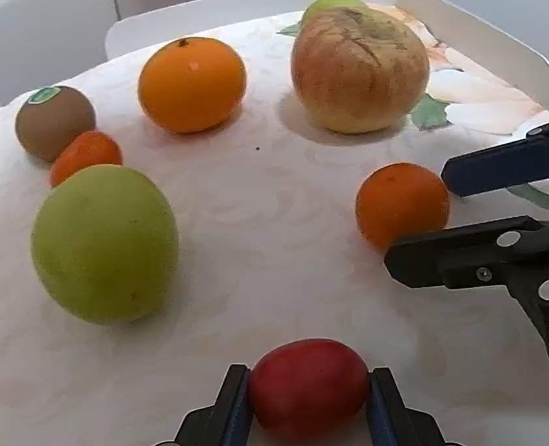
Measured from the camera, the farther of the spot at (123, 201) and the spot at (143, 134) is the spot at (143, 134).
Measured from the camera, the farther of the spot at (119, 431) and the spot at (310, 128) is the spot at (310, 128).
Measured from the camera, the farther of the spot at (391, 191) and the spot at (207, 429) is the spot at (391, 191).
